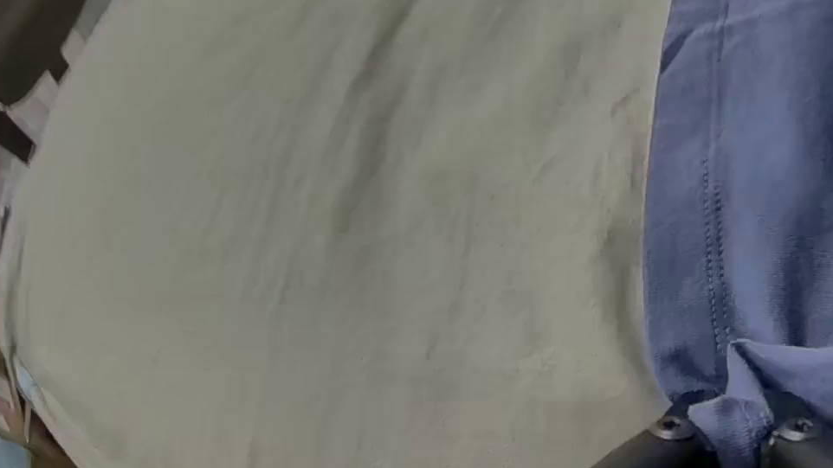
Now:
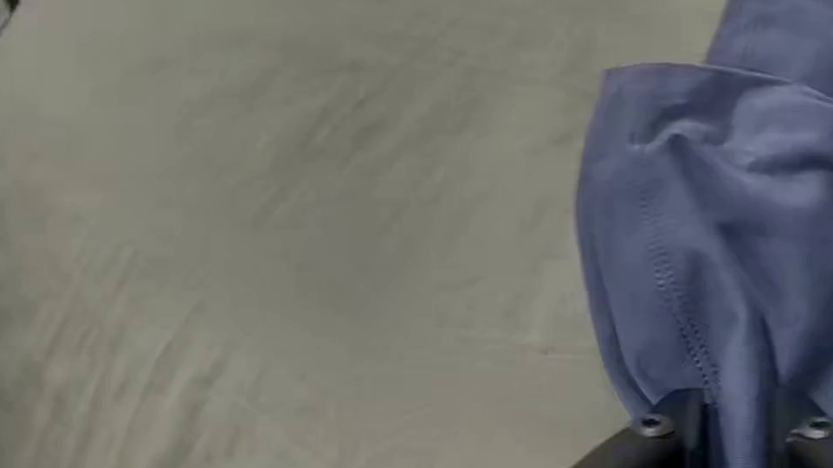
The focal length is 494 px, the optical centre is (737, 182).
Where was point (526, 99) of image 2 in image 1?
out of view
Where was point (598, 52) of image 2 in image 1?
out of view
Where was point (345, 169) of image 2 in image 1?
out of view
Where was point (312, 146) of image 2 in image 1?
out of view
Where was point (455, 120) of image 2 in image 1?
out of view
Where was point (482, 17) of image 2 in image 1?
out of view
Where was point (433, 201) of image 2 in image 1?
out of view
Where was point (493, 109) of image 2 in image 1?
out of view
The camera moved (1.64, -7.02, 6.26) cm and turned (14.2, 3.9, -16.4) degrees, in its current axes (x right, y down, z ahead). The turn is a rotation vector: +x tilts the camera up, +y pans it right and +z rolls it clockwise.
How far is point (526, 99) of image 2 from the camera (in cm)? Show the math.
Same point in image 1: out of view, so can't triangulate
Depth ≈ 15.4 cm
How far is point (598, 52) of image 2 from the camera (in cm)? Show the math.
Same point in image 1: out of view, so can't triangulate
Depth ≈ 17.8 cm
